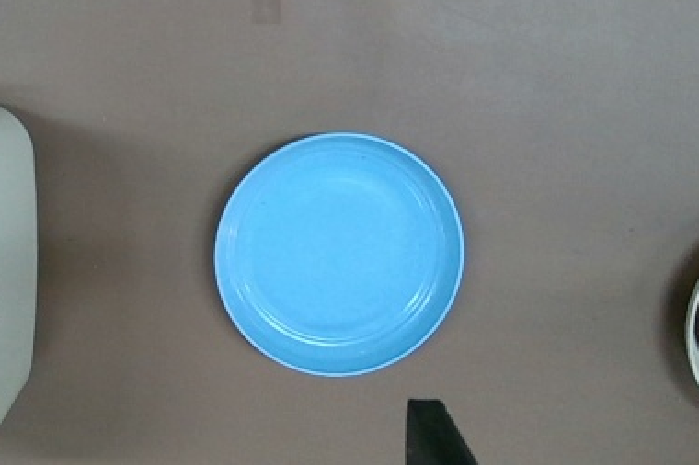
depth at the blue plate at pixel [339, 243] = 580 millimetres
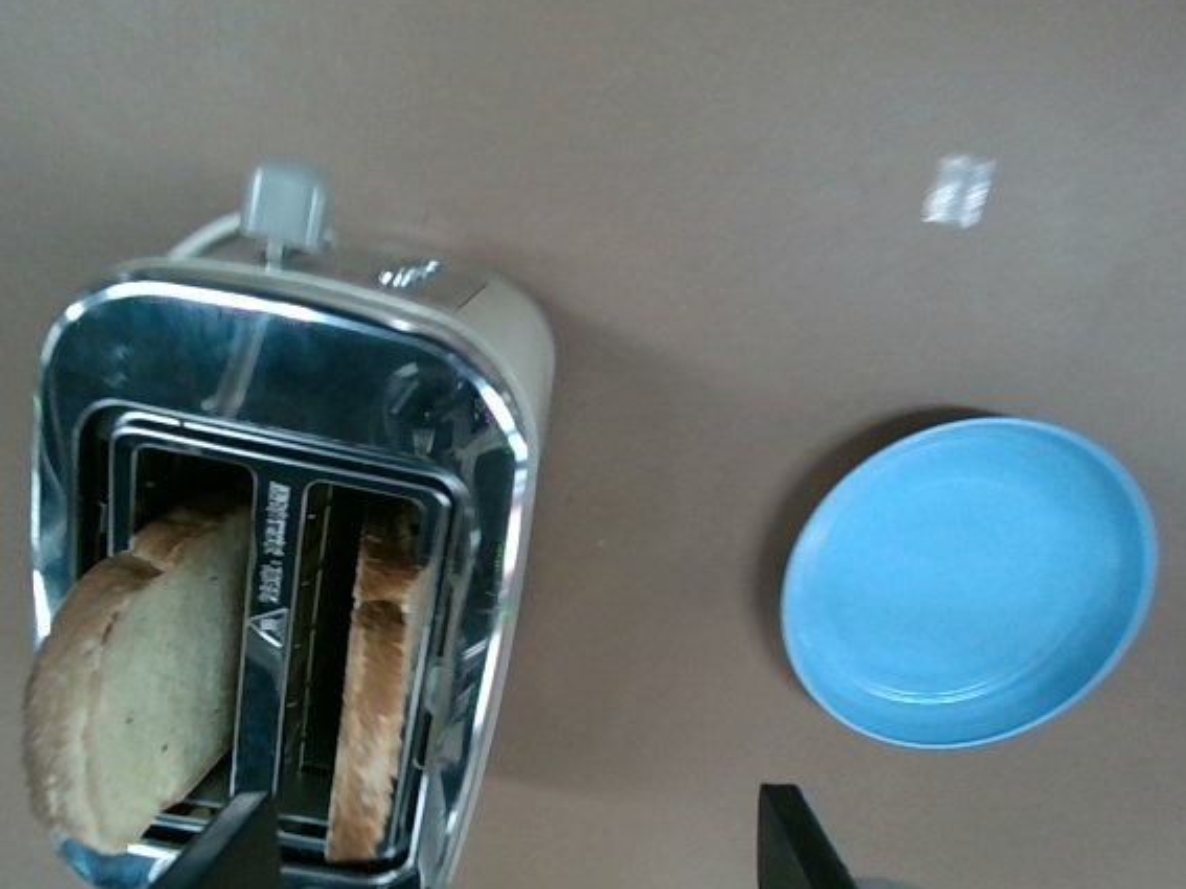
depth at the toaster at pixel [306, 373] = 232 millimetres
